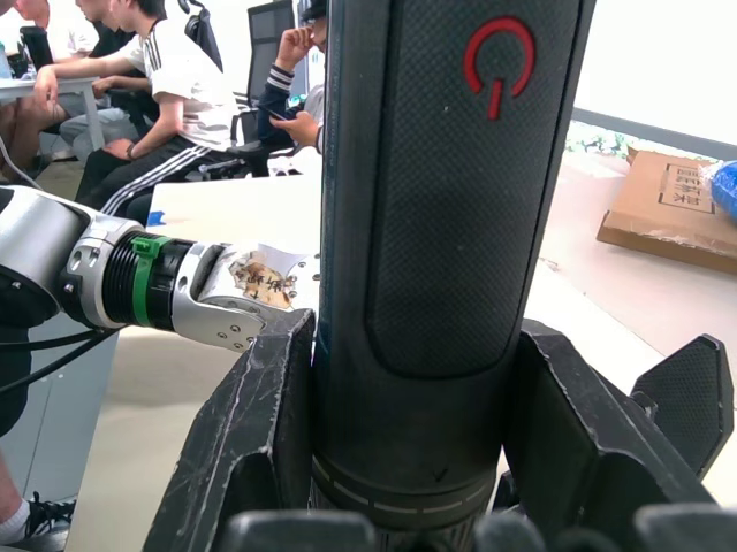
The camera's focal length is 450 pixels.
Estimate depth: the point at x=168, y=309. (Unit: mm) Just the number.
244

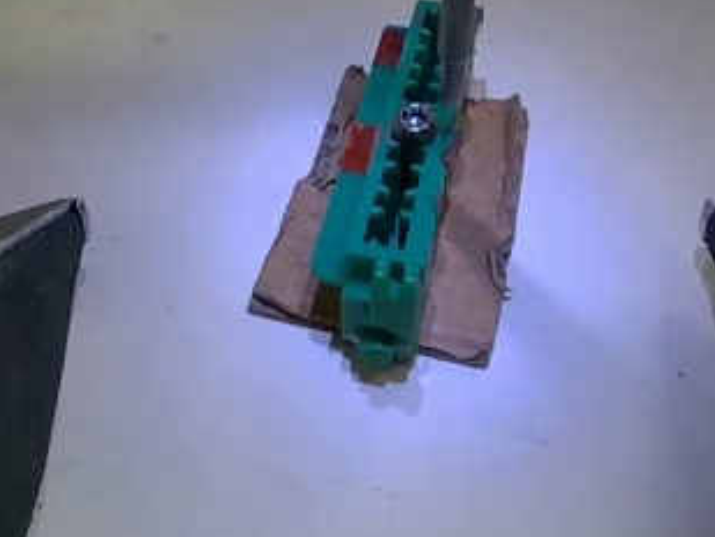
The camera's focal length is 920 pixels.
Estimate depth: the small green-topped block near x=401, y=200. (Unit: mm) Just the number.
100

